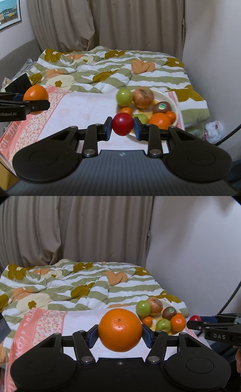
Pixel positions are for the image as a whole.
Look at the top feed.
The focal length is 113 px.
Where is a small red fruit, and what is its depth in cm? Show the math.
Pixel: (123, 126)
Endpoints: (123, 112), (123, 136)
Size in the image = 136 - 112 = 24 px
True size: about 2.9 cm
Depth = focal length * true size / size in the image = 113 * 2.9 / 24 = 13.7 cm
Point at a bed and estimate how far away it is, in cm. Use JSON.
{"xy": [86, 79], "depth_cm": 85.7}
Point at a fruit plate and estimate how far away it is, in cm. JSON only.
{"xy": [168, 98], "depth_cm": 36.8}
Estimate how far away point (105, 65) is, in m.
1.027
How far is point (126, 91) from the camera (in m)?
0.340
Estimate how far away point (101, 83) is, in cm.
75.2
